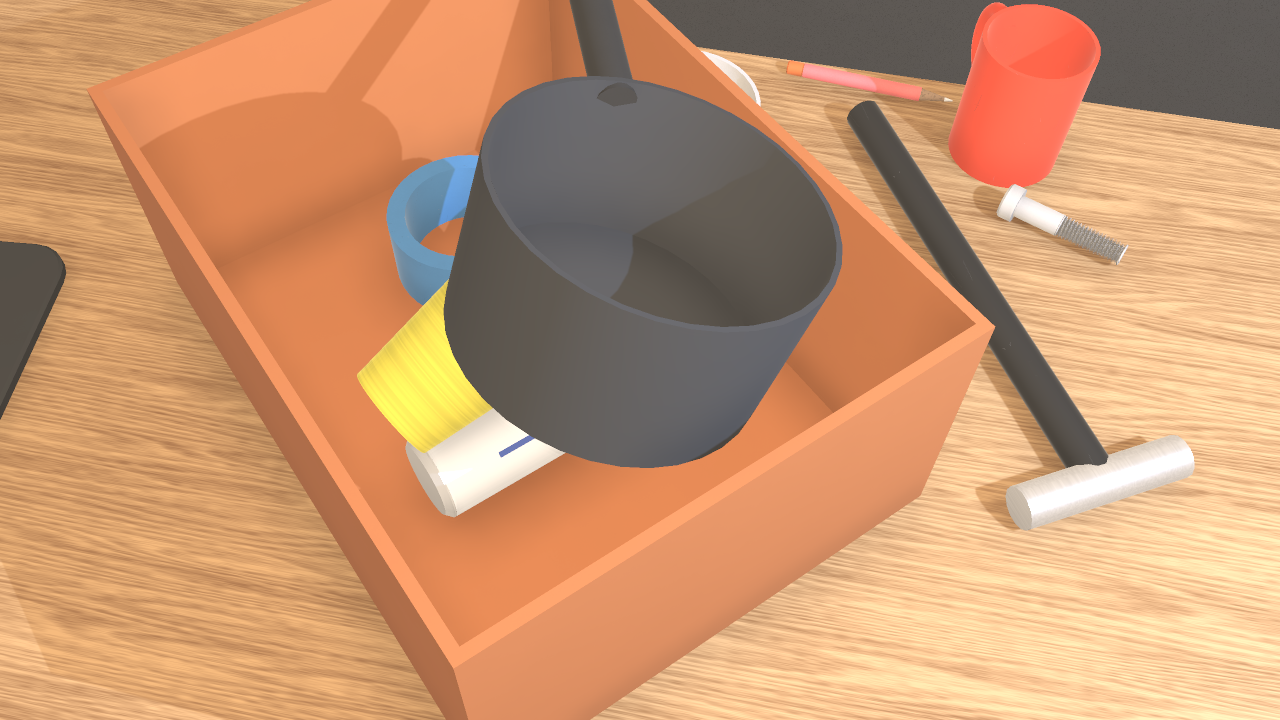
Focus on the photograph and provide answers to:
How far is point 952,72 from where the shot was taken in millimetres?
1343

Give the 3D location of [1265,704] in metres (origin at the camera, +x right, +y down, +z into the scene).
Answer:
(0.338, 0.186, 0.650)

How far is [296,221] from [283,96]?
0.106 metres

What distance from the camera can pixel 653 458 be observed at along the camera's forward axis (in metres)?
0.547

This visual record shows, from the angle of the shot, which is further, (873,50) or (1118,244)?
(873,50)

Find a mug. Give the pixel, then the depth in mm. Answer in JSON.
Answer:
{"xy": [1015, 106], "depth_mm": 805}

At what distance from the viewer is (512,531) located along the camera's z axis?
2.284 feet

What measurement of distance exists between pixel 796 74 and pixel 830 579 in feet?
1.370

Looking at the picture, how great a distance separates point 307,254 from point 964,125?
1.530 feet

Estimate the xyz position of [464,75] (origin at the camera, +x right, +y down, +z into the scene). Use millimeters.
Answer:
(-119, -192, 813)

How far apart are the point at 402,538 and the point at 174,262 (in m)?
0.220

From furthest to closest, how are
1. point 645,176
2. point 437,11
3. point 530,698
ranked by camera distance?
point 437,11 → point 645,176 → point 530,698

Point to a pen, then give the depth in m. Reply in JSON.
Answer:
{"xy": [862, 82], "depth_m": 0.912}

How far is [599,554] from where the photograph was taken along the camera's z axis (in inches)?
27.12

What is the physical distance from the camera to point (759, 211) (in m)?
0.611

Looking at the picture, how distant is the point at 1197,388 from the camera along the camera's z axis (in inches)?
30.23

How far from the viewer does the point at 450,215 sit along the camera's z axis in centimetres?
82.7

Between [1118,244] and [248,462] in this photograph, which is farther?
[1118,244]

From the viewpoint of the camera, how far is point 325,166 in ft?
2.611
